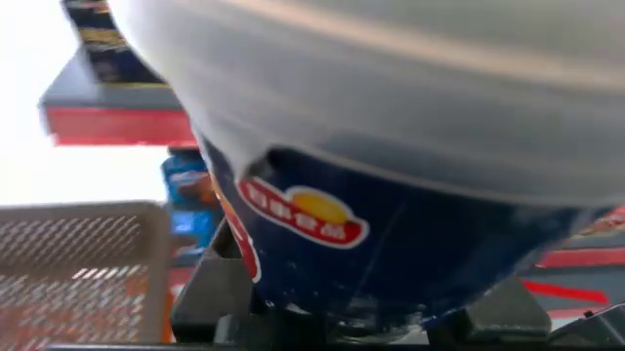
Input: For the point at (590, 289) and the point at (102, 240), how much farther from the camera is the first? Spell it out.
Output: Seventy-six centimetres.
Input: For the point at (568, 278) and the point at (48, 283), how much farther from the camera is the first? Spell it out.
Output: Seventy-eight centimetres.
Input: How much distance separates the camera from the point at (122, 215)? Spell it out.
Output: Thirty-four centimetres.
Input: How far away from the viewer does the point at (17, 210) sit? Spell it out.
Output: Thirty-one centimetres.
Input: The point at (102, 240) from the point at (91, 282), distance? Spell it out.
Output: Four centimetres.
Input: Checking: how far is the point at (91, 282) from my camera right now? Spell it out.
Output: Thirty-four centimetres.
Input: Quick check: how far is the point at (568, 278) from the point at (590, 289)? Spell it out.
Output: Seven centimetres.
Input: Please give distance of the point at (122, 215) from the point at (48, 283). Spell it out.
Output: Ten centimetres.
